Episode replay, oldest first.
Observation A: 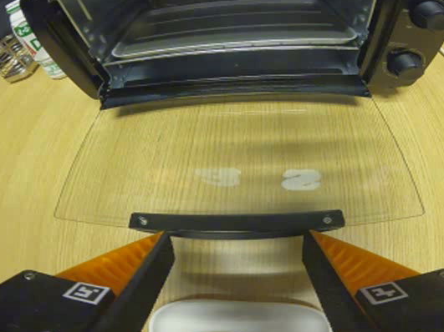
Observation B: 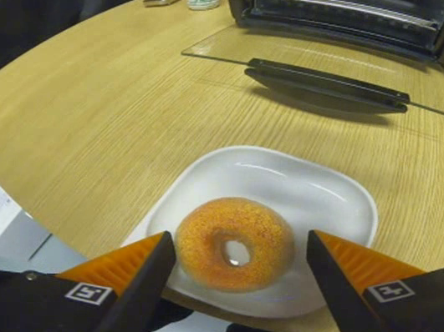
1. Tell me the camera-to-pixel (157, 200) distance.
Looks like 8.4 in.
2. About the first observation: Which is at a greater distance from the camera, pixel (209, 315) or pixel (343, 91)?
Pixel (343, 91), it's more distant.
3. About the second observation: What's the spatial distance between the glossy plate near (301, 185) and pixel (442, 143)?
Roughly 6.0 in in a straight line.
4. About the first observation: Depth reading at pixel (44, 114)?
Around 12.7 in.
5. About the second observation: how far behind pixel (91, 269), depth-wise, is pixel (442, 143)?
It's 3.6 in farther away.
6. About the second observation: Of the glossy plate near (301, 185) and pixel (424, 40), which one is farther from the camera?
The farther one is pixel (424, 40).
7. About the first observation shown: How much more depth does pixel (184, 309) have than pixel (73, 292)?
4.0 in farther.
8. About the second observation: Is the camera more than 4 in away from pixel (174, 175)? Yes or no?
yes
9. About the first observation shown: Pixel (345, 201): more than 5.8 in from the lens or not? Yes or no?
yes
